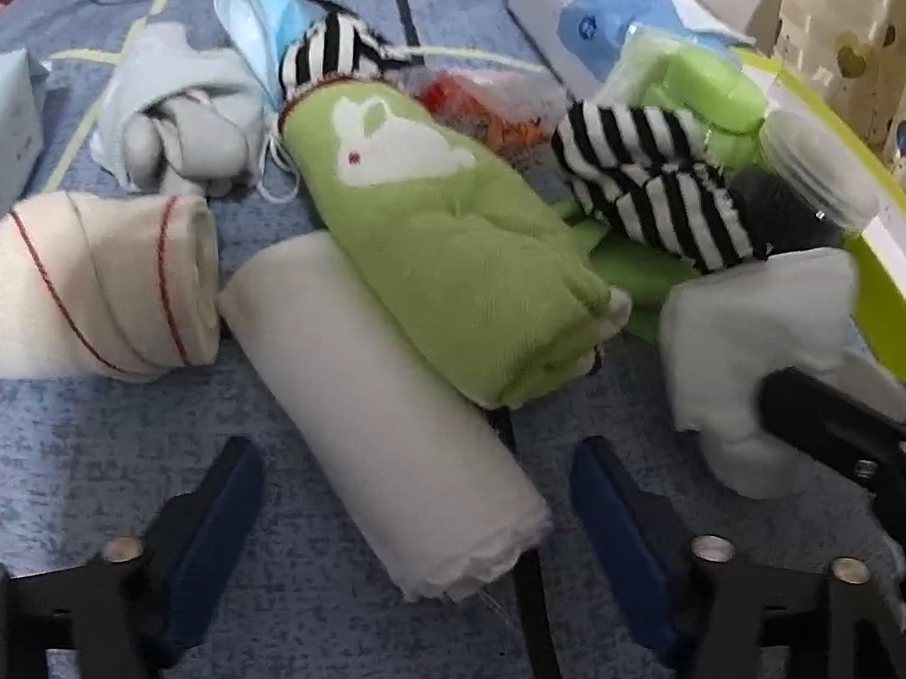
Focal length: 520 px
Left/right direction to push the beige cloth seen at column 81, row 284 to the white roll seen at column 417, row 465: right.
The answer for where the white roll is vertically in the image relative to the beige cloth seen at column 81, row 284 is down.
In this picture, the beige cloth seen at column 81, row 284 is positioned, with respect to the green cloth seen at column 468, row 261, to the left.
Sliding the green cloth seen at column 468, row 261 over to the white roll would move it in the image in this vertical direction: down.
